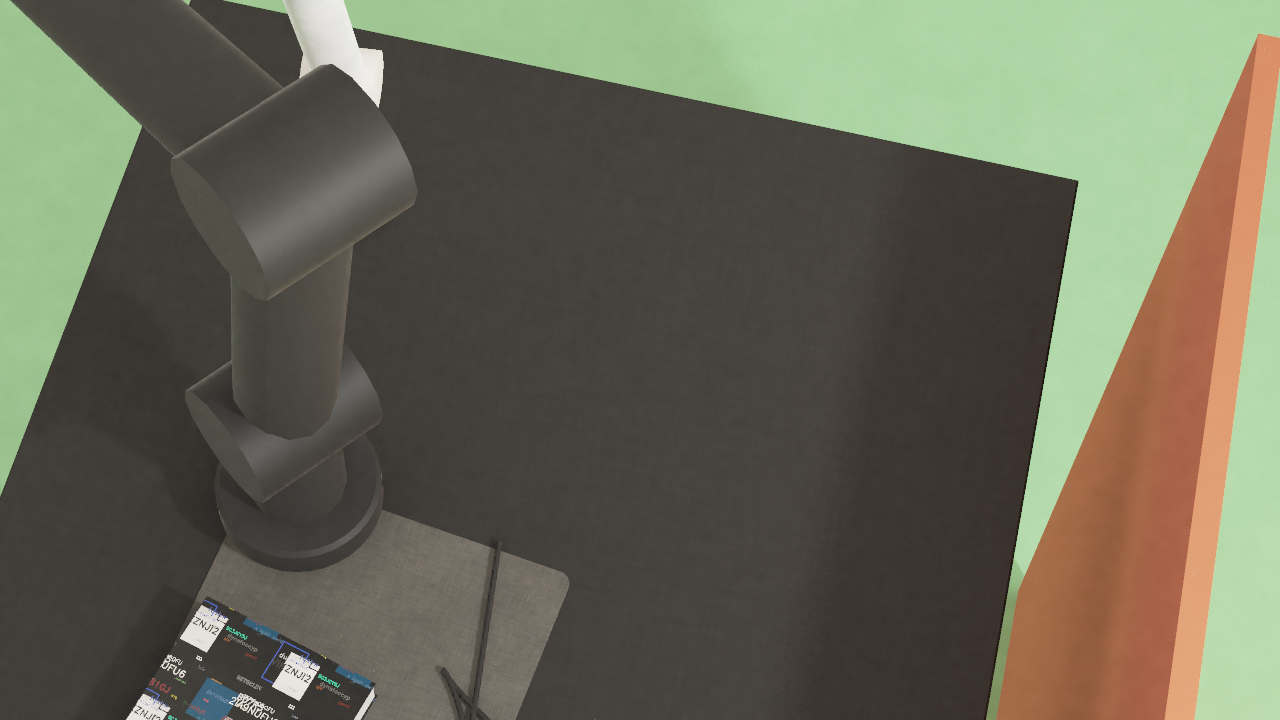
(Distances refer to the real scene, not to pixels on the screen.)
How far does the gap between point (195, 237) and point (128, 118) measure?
1162mm

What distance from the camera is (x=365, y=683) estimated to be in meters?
1.965

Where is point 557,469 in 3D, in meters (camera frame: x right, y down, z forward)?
(-0.067, 0.089, 2.087)

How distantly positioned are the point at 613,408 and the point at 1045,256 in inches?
15.81

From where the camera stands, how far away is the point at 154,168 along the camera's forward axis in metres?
2.207

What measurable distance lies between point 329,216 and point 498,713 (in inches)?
23.85

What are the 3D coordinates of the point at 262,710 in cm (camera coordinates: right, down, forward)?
(-28.8, 26.7, 195.1)

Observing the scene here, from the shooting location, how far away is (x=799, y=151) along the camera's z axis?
2241 millimetres

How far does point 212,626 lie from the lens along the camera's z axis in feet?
6.502

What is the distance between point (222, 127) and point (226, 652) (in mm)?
580

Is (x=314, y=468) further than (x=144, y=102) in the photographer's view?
Yes

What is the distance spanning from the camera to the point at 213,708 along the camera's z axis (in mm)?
1951

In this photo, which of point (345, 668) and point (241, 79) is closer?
point (241, 79)

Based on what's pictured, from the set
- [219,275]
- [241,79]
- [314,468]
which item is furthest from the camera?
[219,275]

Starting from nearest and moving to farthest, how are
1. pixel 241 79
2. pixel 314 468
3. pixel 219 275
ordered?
pixel 241 79, pixel 314 468, pixel 219 275

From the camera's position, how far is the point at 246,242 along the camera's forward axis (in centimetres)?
148.5

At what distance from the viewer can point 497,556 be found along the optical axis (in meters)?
2.043

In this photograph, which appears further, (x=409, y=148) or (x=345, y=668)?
(x=409, y=148)

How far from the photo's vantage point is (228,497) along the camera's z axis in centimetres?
202.5

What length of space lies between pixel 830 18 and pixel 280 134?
78.20 inches

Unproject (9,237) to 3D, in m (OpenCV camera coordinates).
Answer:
(-0.788, -0.153, 3.197)

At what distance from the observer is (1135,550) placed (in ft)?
6.831

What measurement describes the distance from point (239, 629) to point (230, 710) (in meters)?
0.066
